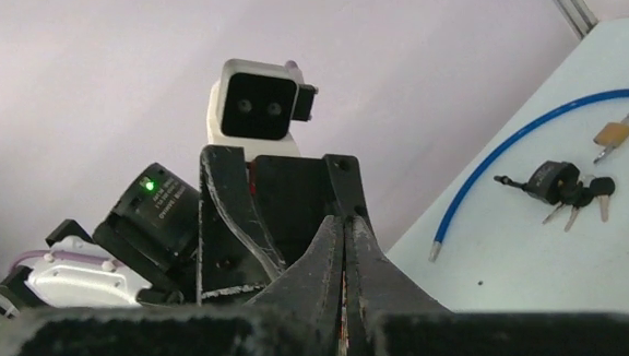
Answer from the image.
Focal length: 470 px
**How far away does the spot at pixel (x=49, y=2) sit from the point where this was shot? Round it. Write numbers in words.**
twenty-seven inches

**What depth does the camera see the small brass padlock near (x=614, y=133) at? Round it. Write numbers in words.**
twenty-two inches

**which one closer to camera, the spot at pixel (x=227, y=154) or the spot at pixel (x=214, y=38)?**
the spot at pixel (x=227, y=154)

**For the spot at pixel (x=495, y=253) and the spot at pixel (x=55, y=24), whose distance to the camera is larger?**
the spot at pixel (x=55, y=24)

